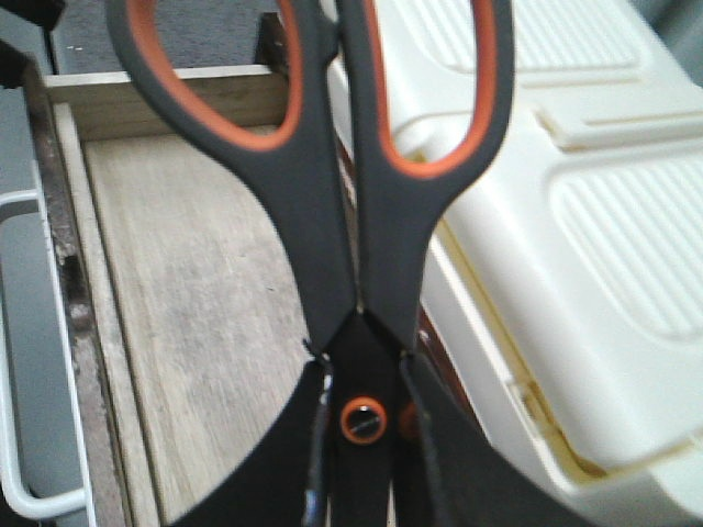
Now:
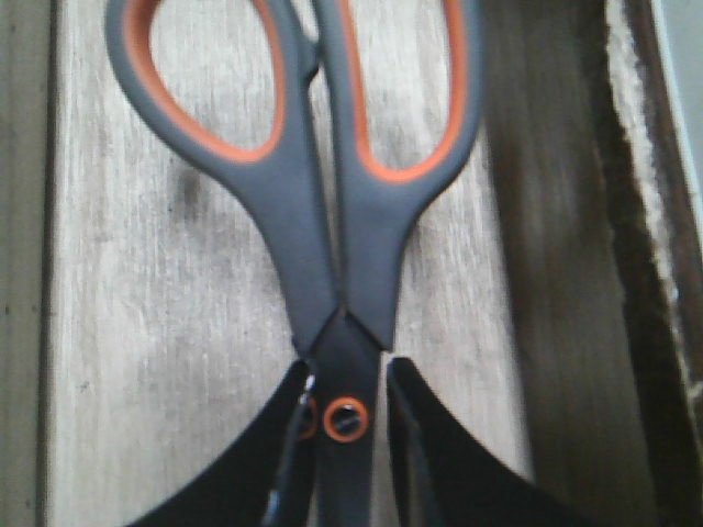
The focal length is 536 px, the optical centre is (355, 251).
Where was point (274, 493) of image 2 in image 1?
on the gripper
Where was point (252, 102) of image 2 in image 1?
[211, 254]
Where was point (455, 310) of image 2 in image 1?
hidden
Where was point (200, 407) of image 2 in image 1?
[220, 404]
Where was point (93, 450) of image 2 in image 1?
[170, 437]
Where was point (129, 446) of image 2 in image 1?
[187, 431]
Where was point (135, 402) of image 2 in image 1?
[186, 409]
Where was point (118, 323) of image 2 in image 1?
[168, 372]
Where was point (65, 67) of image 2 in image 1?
[113, 257]
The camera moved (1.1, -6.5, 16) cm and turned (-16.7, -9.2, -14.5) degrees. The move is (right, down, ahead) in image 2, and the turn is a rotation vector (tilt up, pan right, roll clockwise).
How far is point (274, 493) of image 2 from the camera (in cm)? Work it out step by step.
Same point in image 1: it moves with the camera, so can't triangulate
Depth ~ 7.7 cm
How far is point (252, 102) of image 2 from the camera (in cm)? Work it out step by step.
Same point in image 1: (211, 254)
Lens distortion: small
Corrected for the turn = (211, 254) rotated by (16.7, 9.2, 14.5) degrees = (319, 70)
Shift in x = 319 - 252 = 67 px
Pixels from centre = 319 - 355 = -36 px
Depth = (focal length * move right - pixels from centre * move ahead) / shift = (536 * 1.1 - (-36) * 16) / 67 = (589.6 - (-576)) / 67 = 1165.6 / 67 = 17.4 cm
